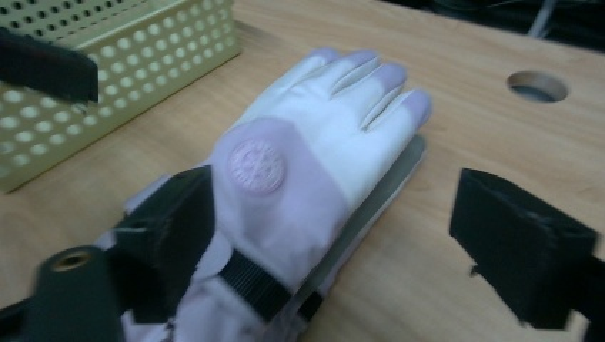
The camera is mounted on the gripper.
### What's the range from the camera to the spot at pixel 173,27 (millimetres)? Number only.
290

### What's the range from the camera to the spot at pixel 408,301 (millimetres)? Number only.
180

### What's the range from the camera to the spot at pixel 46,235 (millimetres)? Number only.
230

